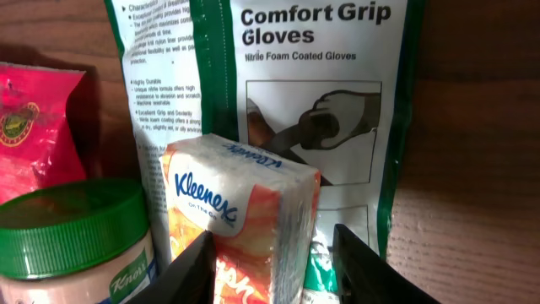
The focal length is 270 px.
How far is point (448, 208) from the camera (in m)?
0.10
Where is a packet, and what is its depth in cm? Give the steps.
Location: (40, 163)
Opposite edges: (43, 67), (43, 187)
Size in the image = 187 − 67 = 120 px
Real size ≈ 7.2 cm
Distance from the camera = focal length × real size ÷ size in the image = 270 × 7.2 ÷ 120 = 16.2 cm
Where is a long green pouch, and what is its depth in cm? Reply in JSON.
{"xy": [306, 60], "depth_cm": 9.4}
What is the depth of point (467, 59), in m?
0.09
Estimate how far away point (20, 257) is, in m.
0.11
